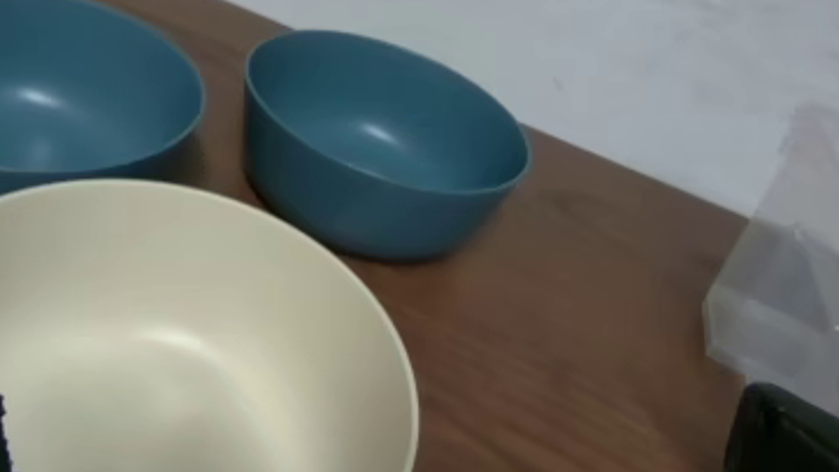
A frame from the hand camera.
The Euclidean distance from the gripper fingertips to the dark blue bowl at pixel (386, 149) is 40.0 cm.
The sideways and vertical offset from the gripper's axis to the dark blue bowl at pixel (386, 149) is 2.1 cm to the right and 13.8 cm down.
